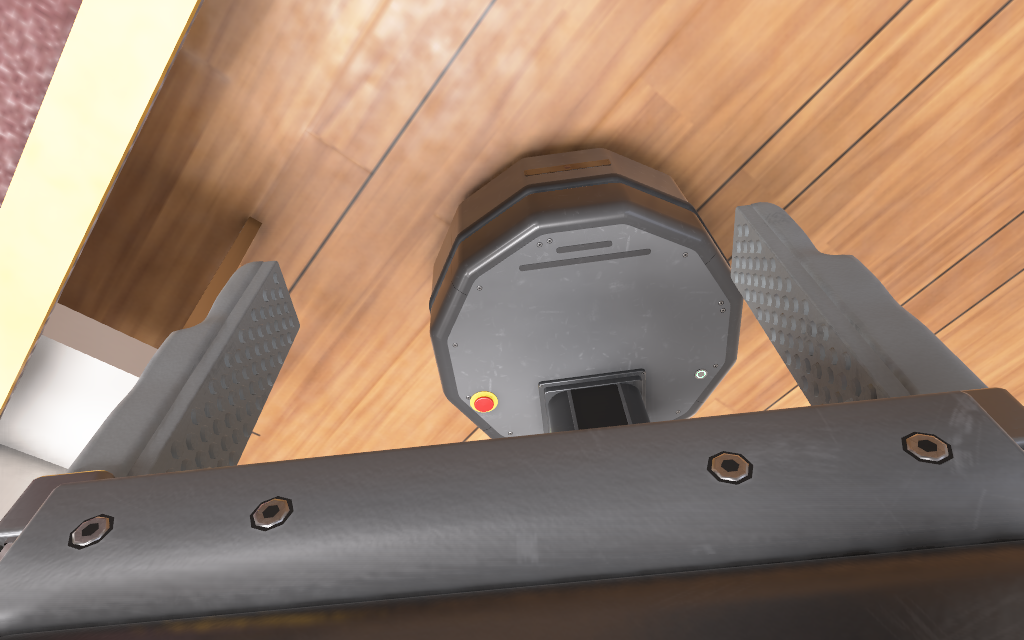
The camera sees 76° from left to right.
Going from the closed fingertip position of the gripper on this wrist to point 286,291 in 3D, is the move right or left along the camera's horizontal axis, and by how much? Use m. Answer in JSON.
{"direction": "left", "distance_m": 0.055}

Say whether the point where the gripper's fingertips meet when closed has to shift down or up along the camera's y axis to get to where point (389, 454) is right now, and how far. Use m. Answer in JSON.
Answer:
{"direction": "down", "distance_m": 0.029}

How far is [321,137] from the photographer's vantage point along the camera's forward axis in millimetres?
1103

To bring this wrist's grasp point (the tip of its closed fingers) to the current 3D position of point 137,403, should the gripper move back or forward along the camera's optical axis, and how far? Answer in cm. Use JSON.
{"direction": "back", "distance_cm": 4.9}

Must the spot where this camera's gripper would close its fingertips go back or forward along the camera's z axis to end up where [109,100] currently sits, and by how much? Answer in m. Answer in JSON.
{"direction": "forward", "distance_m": 0.160}

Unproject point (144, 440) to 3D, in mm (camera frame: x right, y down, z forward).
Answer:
(-59, 20, 106)

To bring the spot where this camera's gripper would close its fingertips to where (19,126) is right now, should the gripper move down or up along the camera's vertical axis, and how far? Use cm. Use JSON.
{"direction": "up", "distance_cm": 8.6}

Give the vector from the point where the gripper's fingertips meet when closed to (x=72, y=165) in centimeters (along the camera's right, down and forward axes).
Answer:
(-22.8, -6.8, 17.7)

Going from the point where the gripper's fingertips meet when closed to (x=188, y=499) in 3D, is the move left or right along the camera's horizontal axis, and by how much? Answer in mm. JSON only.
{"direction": "left", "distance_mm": 36}

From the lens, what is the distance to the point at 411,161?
3.729 ft

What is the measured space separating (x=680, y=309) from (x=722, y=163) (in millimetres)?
319

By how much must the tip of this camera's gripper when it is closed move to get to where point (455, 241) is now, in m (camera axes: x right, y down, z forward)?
(-0.090, -0.113, 0.884)

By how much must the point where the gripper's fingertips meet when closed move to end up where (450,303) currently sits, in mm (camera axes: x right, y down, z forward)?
(-94, -12, 842)

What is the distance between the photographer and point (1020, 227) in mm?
1289

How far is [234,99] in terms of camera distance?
1.06m

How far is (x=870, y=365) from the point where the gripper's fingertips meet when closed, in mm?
86

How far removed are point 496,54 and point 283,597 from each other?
107.8 centimetres

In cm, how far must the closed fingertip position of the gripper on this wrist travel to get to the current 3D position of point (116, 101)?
26.9

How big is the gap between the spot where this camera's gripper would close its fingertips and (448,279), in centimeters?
86.9

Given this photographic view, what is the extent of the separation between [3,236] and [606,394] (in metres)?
0.85
